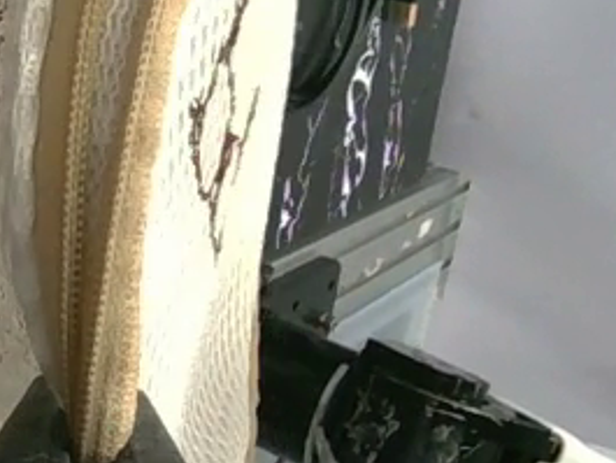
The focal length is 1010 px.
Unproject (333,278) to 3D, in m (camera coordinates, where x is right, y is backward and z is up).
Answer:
(0.012, -0.585, -0.027)

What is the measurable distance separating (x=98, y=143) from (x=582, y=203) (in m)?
0.623

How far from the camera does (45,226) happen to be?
110 mm

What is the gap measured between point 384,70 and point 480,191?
0.189 m

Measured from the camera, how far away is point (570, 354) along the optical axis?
730 millimetres

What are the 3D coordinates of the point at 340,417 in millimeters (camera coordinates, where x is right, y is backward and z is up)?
(13, -454, -83)

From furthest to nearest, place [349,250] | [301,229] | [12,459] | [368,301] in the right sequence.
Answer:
[368,301], [349,250], [301,229], [12,459]

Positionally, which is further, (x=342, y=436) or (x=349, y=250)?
(x=349, y=250)

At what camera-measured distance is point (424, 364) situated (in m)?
0.446

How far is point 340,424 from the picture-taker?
45.3 centimetres

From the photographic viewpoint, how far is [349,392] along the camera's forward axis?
45.7 cm

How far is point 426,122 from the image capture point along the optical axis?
658 millimetres

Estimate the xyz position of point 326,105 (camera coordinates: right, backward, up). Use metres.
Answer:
(0.007, -0.521, 0.062)

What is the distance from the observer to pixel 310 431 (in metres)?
0.463

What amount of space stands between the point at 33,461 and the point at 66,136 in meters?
0.036

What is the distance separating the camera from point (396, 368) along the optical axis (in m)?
0.449

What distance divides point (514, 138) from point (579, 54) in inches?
2.68

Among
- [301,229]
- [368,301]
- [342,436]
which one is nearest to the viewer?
[342,436]

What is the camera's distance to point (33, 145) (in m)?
0.109

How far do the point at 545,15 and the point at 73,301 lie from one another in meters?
0.607

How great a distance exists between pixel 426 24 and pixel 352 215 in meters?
0.116
